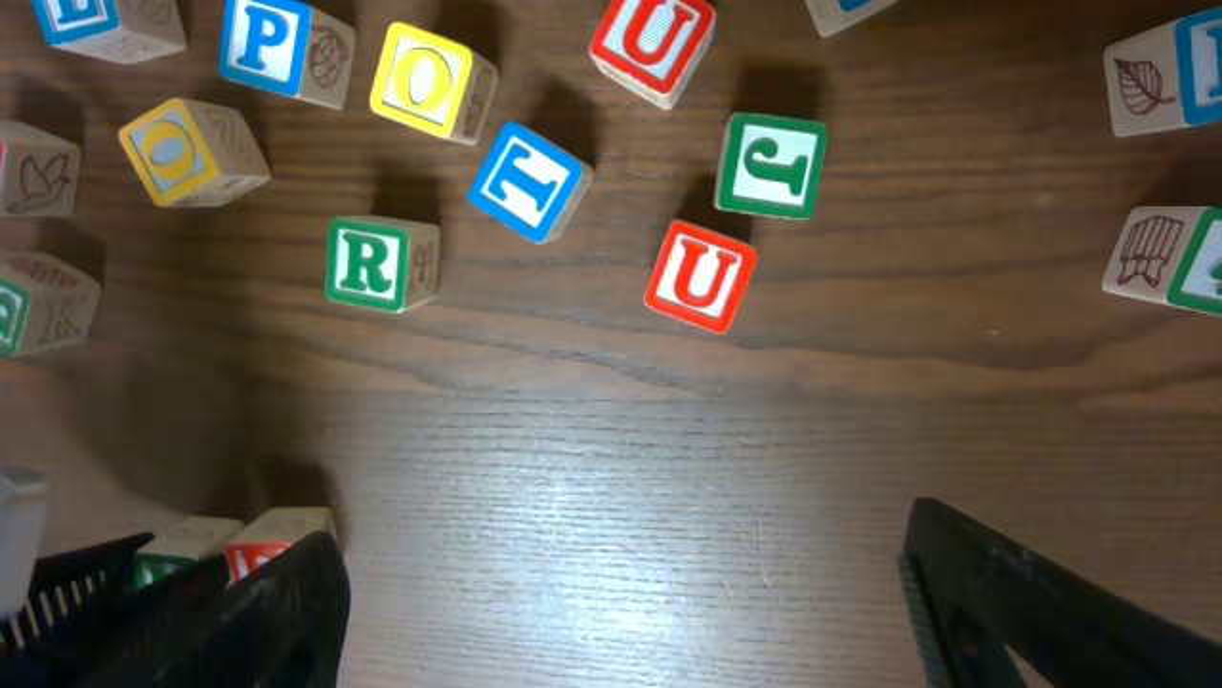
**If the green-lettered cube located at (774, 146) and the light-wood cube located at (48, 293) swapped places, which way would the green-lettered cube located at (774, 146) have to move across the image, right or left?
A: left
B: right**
A: left

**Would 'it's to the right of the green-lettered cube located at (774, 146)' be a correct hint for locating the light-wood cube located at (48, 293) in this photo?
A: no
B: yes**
A: no

